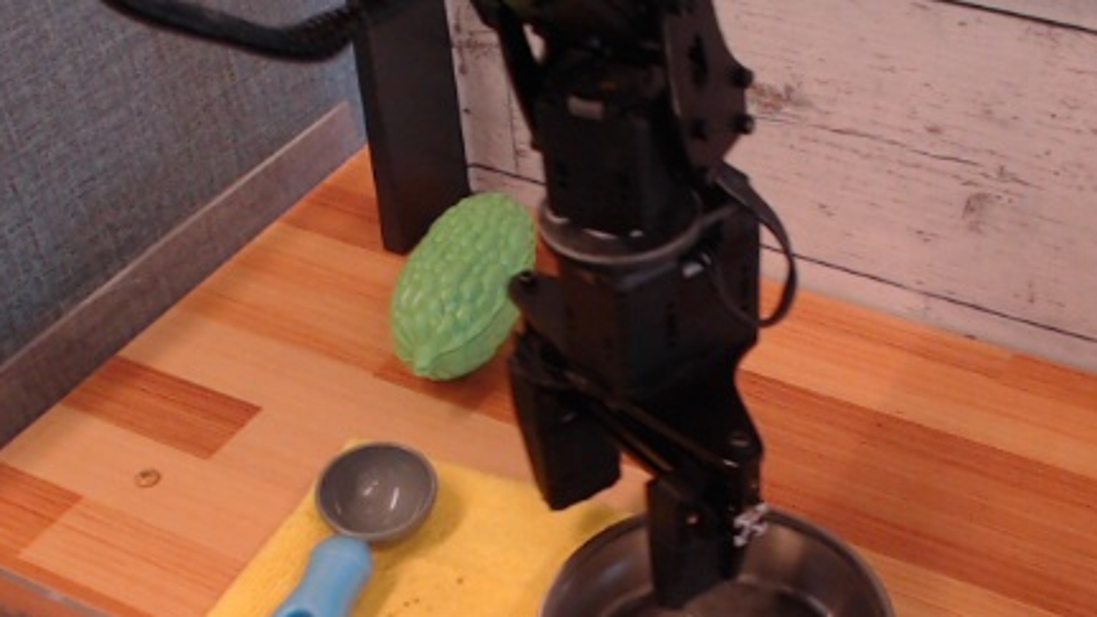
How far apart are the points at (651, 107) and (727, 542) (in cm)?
12.9
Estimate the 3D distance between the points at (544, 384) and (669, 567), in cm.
6.5
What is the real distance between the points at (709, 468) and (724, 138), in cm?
8.1
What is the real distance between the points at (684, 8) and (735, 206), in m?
0.063
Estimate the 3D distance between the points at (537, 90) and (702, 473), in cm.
10.2
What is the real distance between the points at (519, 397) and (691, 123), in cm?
11.6
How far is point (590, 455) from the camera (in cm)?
46.1
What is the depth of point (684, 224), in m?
0.370
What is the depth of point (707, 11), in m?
0.341
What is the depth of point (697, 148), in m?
0.356
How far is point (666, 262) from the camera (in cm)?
37.7
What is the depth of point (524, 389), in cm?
43.3
